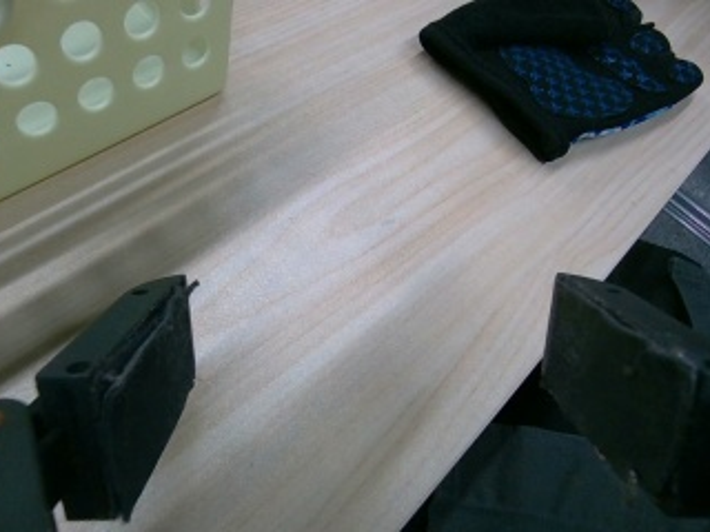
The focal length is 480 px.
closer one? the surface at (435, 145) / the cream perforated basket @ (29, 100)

The cream perforated basket @ (29, 100).

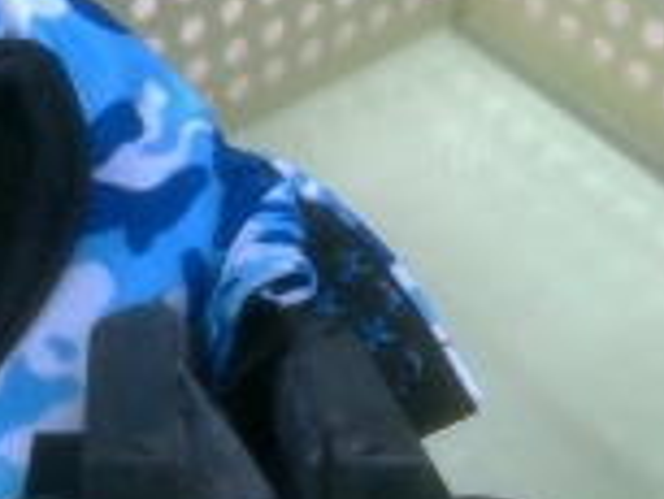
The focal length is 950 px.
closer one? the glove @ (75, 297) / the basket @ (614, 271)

The glove.

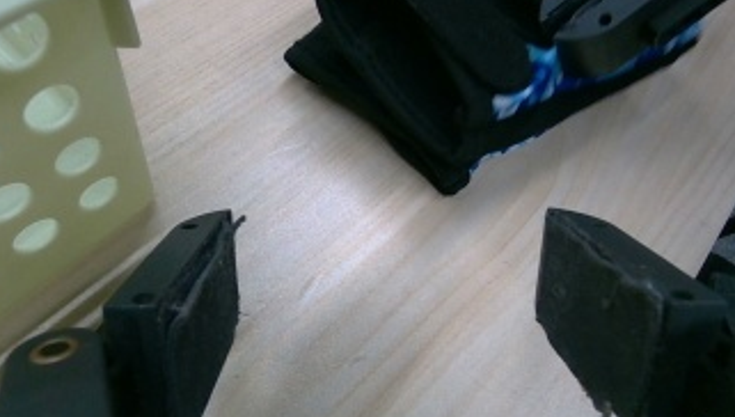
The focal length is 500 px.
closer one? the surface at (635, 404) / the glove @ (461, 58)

The surface at (635, 404).

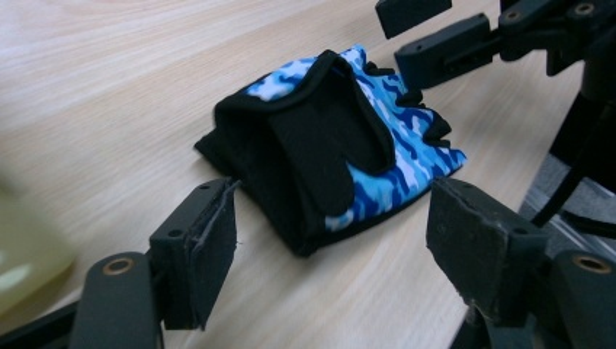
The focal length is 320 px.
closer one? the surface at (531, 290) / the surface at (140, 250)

The surface at (531, 290).

